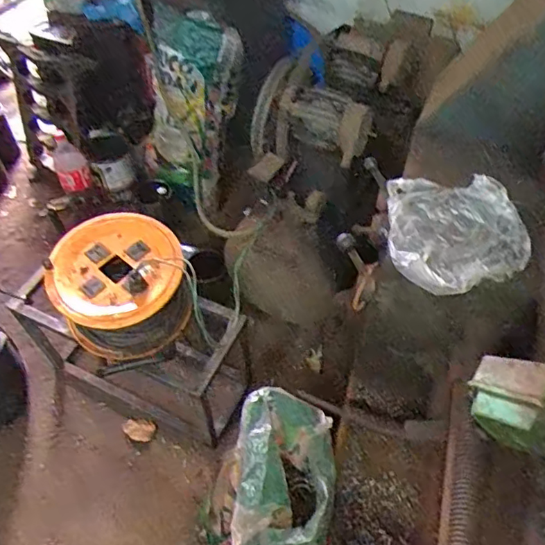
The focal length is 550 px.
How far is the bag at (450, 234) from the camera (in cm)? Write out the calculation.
Endpoints: (387, 239), (530, 239)
Actual size ≈ 22.2 cm
Size in the image = 530 - 387 = 143 px
Depth = focal length × actual size / size in the image = 550 × 22.2 / 143 = 85.4 cm
